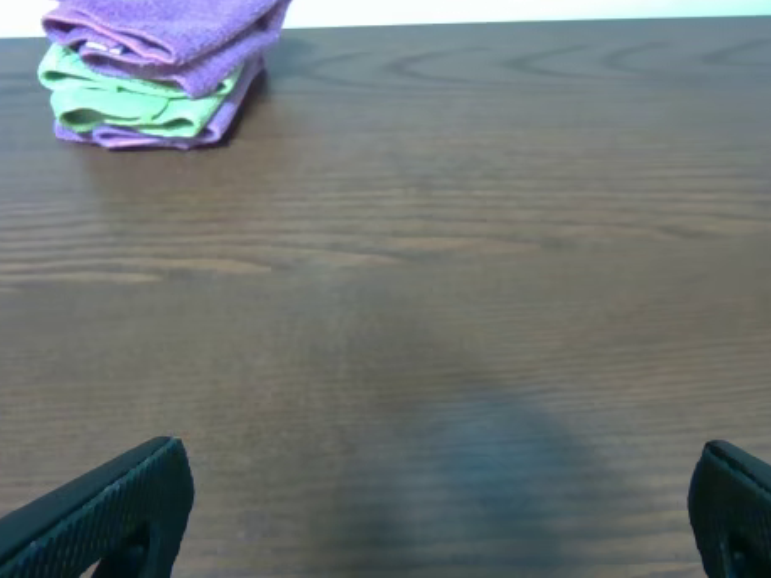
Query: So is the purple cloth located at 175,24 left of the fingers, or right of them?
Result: Left
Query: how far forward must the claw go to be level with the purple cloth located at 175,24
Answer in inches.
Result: 12.9 in
